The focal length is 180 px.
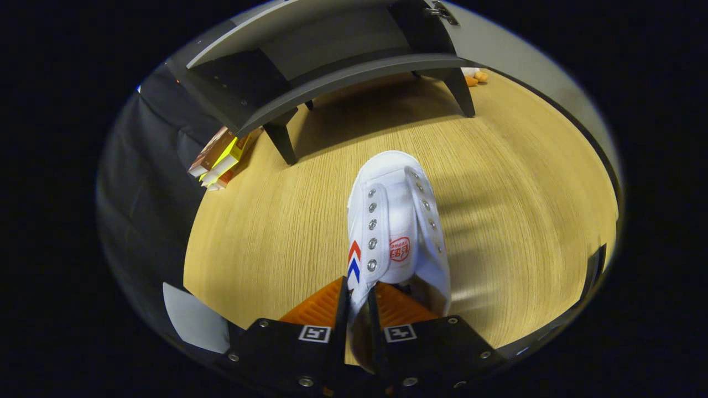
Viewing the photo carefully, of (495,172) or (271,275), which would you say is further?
(271,275)

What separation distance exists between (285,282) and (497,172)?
0.31 meters

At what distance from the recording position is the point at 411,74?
0.36 meters

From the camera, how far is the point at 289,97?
7.63 inches

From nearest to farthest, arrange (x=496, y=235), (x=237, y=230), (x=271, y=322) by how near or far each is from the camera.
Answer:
(x=271, y=322), (x=496, y=235), (x=237, y=230)

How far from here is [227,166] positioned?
0.38m

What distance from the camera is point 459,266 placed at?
5.64 inches

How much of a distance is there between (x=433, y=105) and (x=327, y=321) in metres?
0.36

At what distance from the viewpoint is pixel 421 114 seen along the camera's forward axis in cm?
25.1

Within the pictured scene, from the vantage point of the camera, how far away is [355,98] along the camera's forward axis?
36.2cm

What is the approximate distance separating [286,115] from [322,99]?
9.68 inches

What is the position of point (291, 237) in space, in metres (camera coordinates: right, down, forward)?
(-0.093, 0.050, 0.237)

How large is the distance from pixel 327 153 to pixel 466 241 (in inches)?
9.84

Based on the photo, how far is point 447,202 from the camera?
176mm

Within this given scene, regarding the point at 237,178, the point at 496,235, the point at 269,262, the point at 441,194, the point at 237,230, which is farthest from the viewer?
the point at 237,178

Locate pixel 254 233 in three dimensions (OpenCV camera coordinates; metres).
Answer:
(-0.179, 0.054, 0.273)

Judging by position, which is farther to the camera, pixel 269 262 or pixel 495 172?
pixel 269 262

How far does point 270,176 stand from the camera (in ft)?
1.08

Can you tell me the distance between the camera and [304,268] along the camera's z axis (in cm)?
20.6

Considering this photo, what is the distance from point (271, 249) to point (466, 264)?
9.95 inches

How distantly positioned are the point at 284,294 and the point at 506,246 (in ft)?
0.88

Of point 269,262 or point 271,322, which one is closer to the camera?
point 271,322

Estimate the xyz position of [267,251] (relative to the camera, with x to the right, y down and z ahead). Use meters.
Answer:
(-0.138, 0.078, 0.243)
